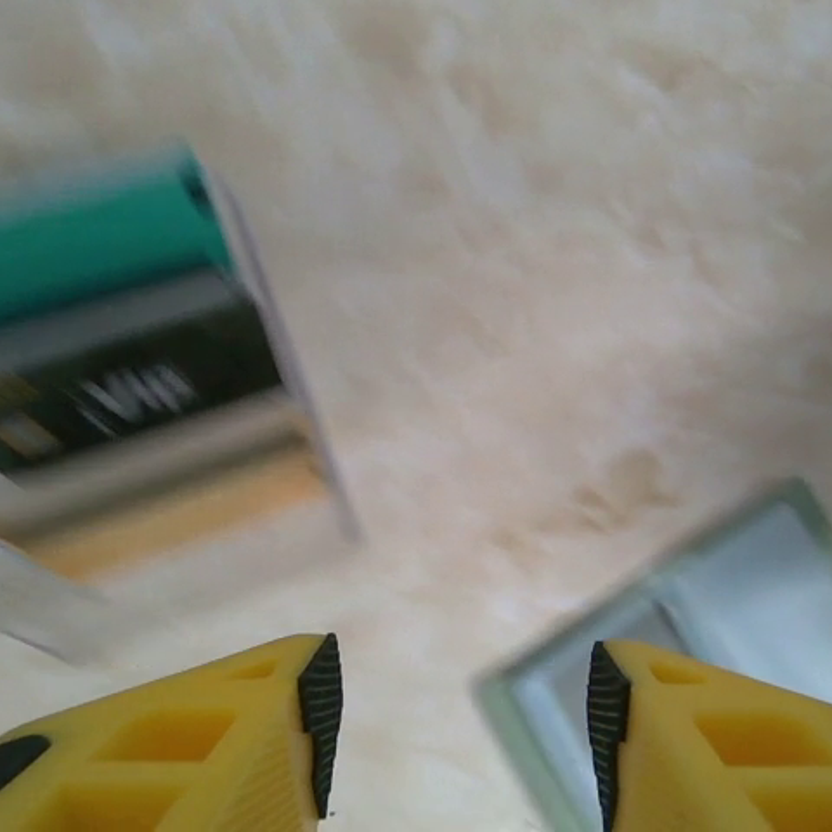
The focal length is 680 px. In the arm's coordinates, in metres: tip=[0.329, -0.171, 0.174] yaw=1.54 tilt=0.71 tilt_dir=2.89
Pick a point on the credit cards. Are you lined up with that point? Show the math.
Credit cards: pixel (108, 364)
Going straight down, the gripper lands at: (382, 615)
Offset right in the picture: about -0.082 m
Offset up in the picture: about 0.069 m
Picture right, in the arm's axes = (cos(yaw), sin(yaw)) = (cos(1.54), sin(1.54)) = (0.031, 1.000)
Picture up, in the arm's axes = (-sin(yaw), cos(yaw)) = (-1.000, 0.031)
Move = offset right * picture right + offset up * picture up = -0.082 * (0.031, 1.000) + 0.069 * (-1.000, 0.031) = (-0.072, -0.080) m
New position = tip + move = (0.329, -0.171) + (-0.072, -0.080) = (0.257, -0.251) m
Distance to move = sqrt((-0.072)^2 + (-0.080)^2) = 0.108 m
Lined up (within 0.02 m)? 0.108 >= 0.02, so no
